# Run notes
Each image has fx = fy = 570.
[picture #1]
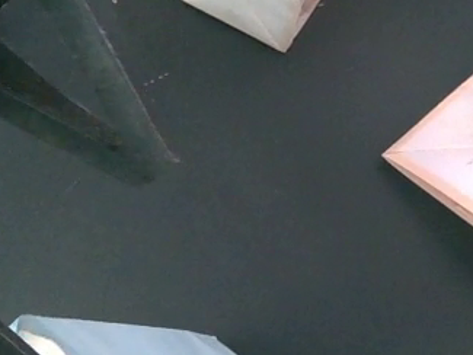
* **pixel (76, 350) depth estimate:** 15.2 centimeters.
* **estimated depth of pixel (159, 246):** 44.1 centimeters.
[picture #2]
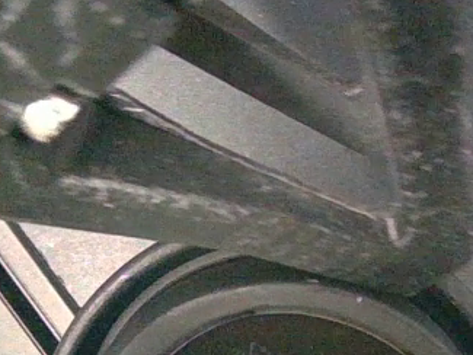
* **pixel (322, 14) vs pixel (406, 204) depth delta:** 12.9 centimeters.
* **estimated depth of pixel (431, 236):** 8.0 centimeters.
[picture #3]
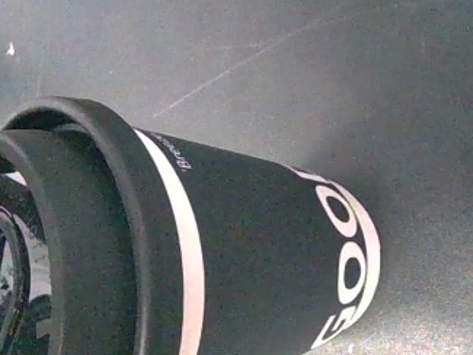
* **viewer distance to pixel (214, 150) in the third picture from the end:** 48.0 centimeters.
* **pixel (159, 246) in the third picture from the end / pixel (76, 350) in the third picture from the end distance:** 29.0 centimeters.
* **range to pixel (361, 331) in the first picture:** 41.8 centimeters.
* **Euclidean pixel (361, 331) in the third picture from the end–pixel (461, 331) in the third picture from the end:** 7.9 centimeters.
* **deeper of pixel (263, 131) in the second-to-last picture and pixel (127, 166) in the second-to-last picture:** Pixel (263, 131) in the second-to-last picture.
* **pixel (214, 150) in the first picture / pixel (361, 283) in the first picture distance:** 16.2 centimeters.
